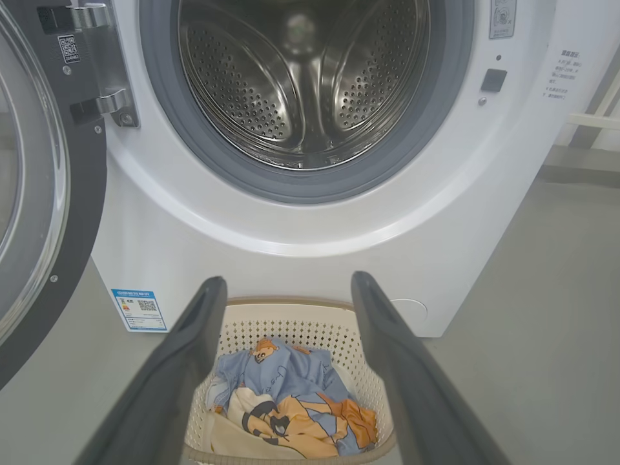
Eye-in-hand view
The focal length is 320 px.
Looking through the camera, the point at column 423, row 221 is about 42cm away.
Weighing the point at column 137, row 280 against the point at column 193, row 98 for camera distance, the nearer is the point at column 193, row 98.
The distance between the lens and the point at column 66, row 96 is 25cm.
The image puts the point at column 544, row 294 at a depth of 73cm.
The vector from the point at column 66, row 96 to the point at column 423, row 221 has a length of 40cm.
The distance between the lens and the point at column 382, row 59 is 35cm.
